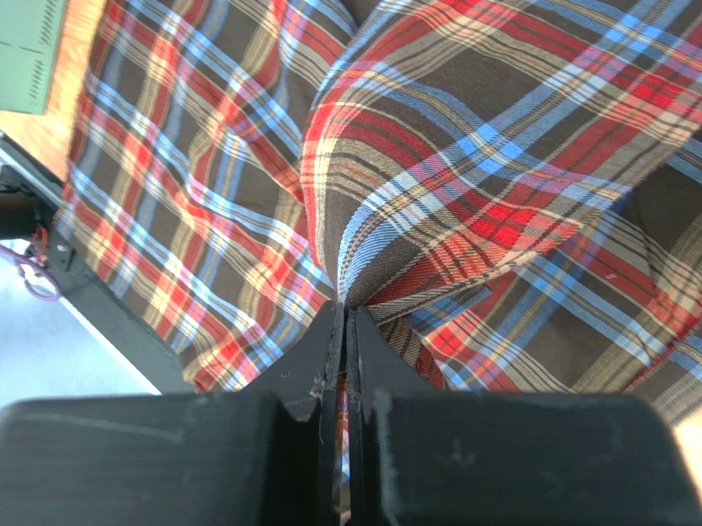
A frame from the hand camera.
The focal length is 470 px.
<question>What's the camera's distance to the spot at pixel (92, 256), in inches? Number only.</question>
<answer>23.6</answer>
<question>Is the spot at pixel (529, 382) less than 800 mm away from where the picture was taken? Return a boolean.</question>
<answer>True</answer>
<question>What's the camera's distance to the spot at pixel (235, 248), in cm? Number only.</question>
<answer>48.5</answer>
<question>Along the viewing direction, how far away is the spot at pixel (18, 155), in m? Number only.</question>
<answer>0.665</answer>
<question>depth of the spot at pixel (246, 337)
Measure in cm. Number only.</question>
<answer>49.1</answer>
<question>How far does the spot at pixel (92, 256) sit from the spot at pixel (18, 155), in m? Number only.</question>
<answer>0.216</answer>
